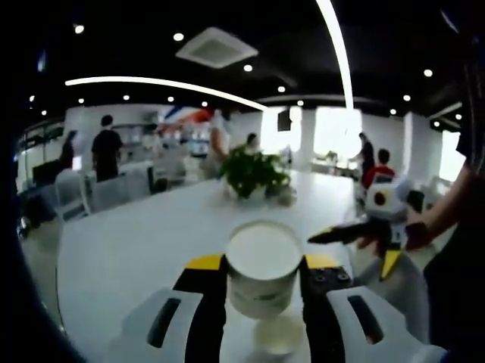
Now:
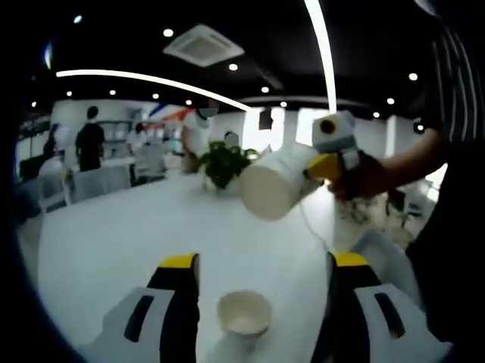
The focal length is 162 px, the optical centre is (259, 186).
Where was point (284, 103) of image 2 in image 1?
[301, 102]
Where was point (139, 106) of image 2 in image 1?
[154, 109]
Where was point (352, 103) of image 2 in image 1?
[369, 100]
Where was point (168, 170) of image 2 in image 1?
[187, 173]
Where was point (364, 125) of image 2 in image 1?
[381, 121]
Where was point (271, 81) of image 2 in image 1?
[287, 80]
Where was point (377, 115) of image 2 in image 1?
[394, 112]
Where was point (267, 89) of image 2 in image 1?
[283, 88]
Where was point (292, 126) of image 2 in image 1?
[309, 125]
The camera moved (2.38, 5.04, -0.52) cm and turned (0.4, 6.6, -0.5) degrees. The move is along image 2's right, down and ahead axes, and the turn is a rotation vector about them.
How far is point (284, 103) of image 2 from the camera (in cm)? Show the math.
Same point in image 1: (301, 102)
Lens distortion: too large to triangulate
Depth ≈ 512.0 cm
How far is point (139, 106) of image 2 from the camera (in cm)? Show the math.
Same point in image 1: (154, 109)
Lens distortion: too large to triangulate
Depth ≈ 346.3 cm
